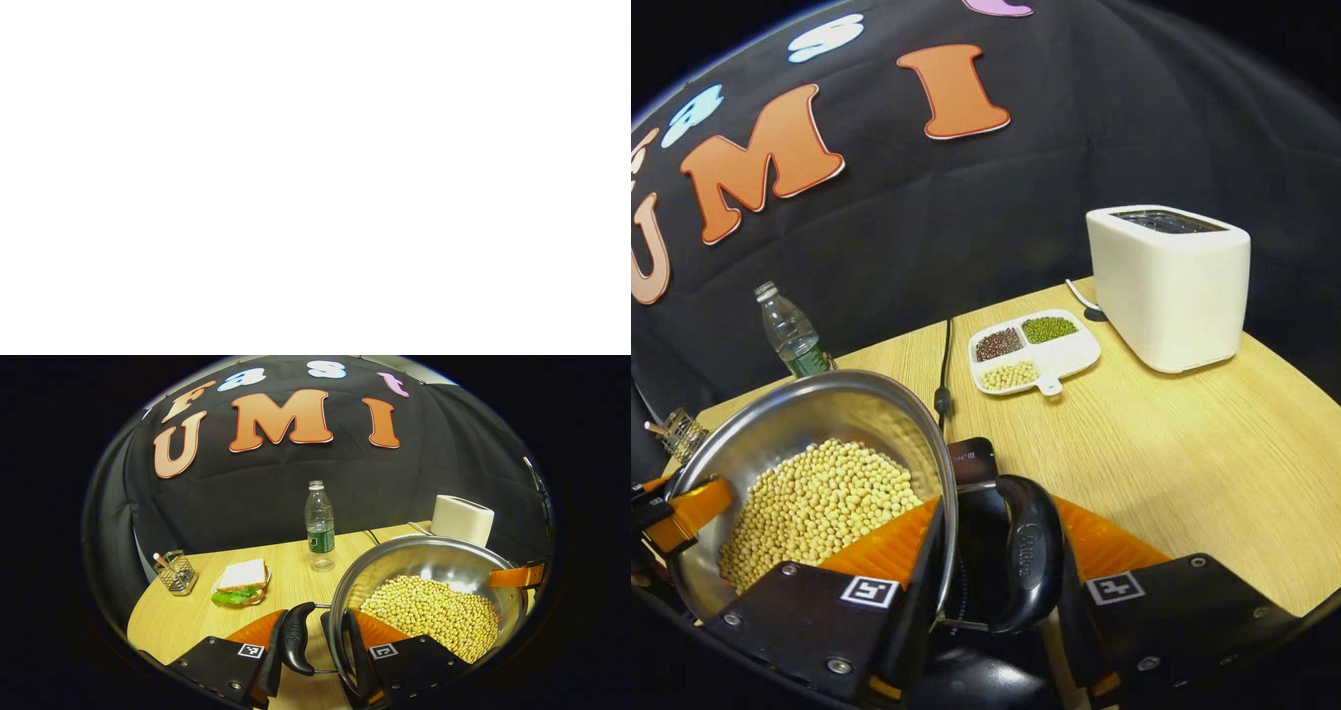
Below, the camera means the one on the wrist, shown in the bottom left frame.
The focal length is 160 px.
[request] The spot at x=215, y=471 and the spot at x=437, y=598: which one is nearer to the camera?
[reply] The spot at x=437, y=598.
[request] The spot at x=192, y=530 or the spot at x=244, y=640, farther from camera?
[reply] The spot at x=192, y=530.
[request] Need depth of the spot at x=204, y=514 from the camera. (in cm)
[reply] 41.6 centimeters.
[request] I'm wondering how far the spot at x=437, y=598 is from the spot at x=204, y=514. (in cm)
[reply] 61.6 centimeters.
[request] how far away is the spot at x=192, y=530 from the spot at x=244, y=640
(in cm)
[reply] 51.5 centimeters.
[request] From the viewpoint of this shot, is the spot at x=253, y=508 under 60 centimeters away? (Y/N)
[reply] Y.
